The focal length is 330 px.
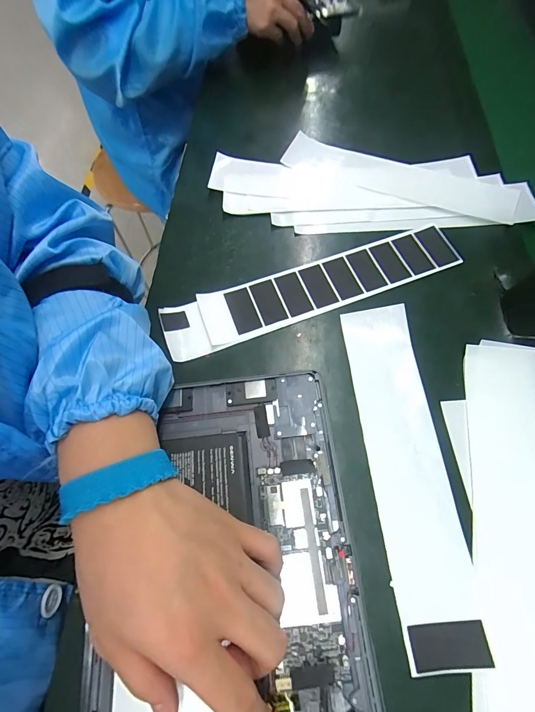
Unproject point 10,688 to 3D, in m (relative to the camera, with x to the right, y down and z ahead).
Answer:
(-0.158, 0.205, 0.202)

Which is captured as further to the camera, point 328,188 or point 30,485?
point 328,188

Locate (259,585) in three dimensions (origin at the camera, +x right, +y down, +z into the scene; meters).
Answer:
(-0.005, 0.128, 0.184)

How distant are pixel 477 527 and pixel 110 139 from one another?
32.87 inches

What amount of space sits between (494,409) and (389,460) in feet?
0.332

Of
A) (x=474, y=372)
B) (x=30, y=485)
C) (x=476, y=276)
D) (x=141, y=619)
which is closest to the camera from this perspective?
(x=141, y=619)

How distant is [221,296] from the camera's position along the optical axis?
0.329 meters

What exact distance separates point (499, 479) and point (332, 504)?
0.139 meters

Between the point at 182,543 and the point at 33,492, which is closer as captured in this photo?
the point at 182,543

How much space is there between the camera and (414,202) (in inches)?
14.52

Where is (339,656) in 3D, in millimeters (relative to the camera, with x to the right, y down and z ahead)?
(44, 182, 199)

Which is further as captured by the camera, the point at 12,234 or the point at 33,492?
the point at 33,492

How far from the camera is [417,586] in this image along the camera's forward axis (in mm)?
231

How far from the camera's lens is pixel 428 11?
535mm

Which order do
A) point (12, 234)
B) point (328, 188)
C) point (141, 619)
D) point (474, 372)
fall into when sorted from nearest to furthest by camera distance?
1. point (141, 619)
2. point (12, 234)
3. point (474, 372)
4. point (328, 188)

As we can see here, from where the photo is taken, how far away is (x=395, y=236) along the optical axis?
35.4cm

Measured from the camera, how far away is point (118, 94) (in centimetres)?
47.5

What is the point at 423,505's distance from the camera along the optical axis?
0.252 metres

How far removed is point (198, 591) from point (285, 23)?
660 mm

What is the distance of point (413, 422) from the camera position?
0.275m

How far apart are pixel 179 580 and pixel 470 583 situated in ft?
0.667

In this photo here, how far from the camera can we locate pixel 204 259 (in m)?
0.355

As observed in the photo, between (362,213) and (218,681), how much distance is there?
1.307 ft
